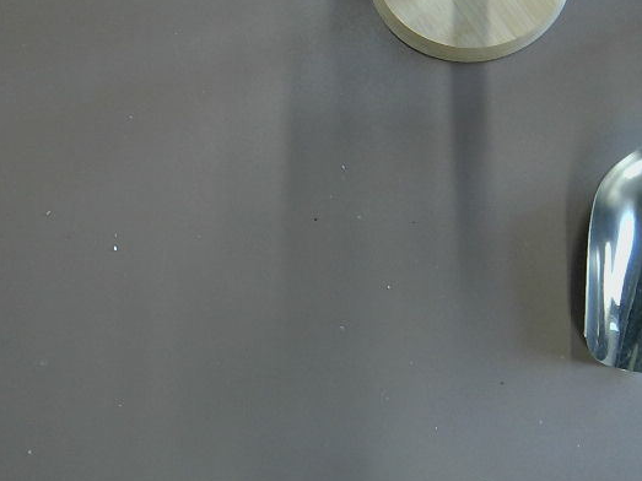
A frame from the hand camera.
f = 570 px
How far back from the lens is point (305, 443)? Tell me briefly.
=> In camera coordinates, point (305, 443) has a depth of 0.380 m.
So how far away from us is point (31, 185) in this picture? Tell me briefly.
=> The distance from the camera to point (31, 185) is 0.432 m.
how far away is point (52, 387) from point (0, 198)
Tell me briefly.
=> Point (52, 387) lies at a distance from point (0, 198) of about 0.151 m.
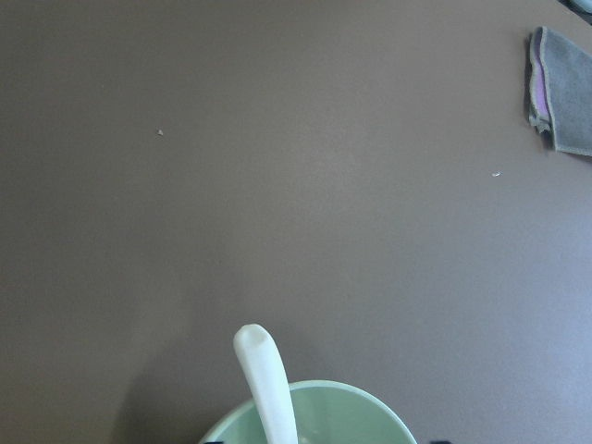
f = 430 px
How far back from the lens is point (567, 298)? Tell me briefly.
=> In camera coordinates, point (567, 298) has a depth of 0.379 m.
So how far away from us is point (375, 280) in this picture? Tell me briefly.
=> The distance from the camera to point (375, 280) is 0.303 m.
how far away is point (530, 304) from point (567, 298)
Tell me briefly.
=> Point (530, 304) lies at a distance from point (567, 298) of about 0.049 m.
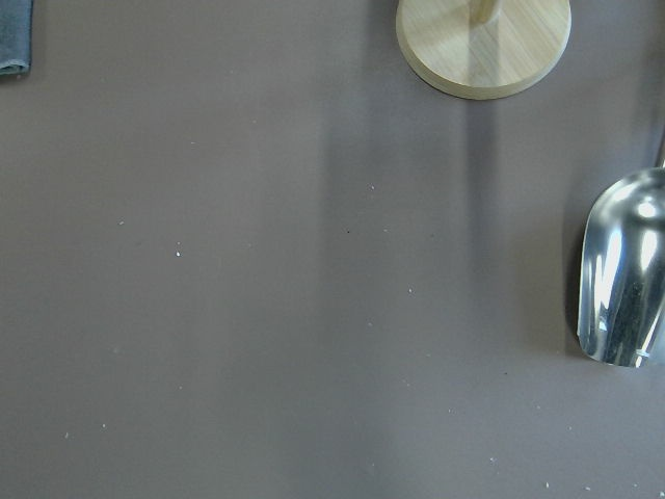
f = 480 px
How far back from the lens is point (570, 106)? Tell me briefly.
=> In camera coordinates, point (570, 106) has a depth of 0.407 m.
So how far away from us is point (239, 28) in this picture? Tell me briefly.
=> The distance from the camera to point (239, 28) is 0.454 m.
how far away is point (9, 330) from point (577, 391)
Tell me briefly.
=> Point (9, 330) lies at a distance from point (577, 391) of about 0.475 m.
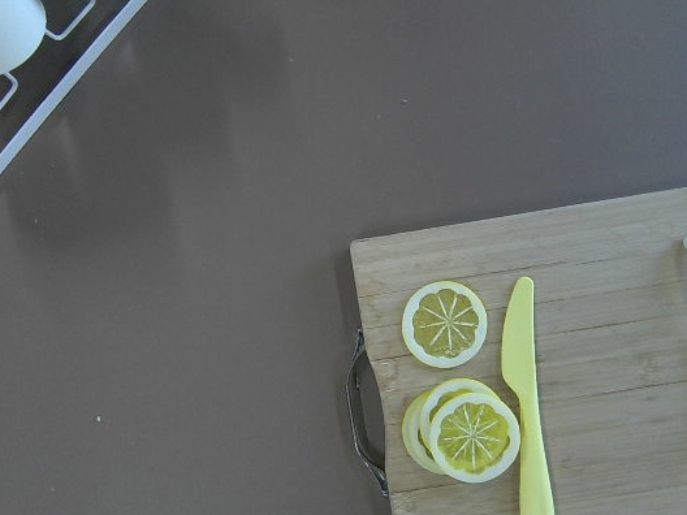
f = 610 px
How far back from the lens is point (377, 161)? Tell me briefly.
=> In camera coordinates, point (377, 161) has a depth of 0.446 m.
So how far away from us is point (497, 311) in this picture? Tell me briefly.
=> The distance from the camera to point (497, 311) is 0.418 m.
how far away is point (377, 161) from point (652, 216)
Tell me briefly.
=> Point (377, 161) lies at a distance from point (652, 216) of about 0.196 m.
